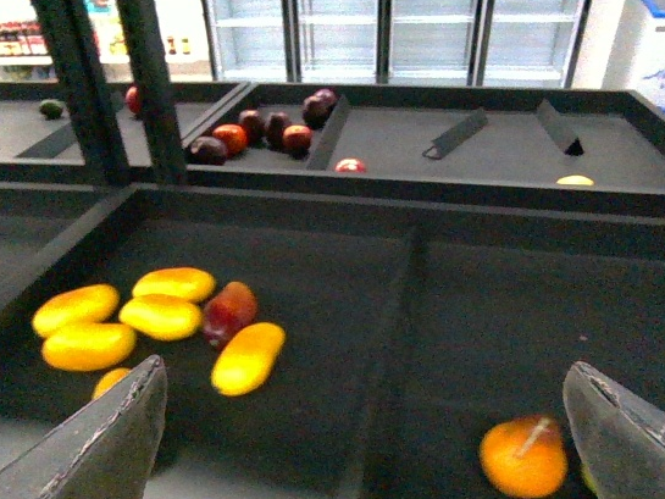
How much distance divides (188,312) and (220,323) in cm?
5.4

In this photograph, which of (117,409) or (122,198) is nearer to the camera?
(117,409)

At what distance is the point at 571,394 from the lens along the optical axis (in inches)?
3.86

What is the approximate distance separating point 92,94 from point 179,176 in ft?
0.70

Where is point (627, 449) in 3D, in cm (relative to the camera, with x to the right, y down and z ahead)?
(5.0, 3.4, 8.1)

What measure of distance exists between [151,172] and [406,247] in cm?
59.6

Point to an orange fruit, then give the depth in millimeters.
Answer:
(522, 459), 450 millimeters

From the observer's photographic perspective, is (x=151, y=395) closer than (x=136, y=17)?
Yes

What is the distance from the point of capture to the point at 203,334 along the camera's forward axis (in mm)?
687

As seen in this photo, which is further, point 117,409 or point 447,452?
point 447,452

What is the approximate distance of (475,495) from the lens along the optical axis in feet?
1.53

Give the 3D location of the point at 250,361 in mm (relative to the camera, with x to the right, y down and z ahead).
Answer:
(-101, 139, 593)

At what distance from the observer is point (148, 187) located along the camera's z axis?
0.96 m

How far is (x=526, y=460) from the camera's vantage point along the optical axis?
0.45m

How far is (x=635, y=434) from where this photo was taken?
0.08 meters

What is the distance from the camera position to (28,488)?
0.06 m

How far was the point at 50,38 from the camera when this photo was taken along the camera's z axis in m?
0.81

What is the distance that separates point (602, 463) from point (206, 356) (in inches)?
24.20
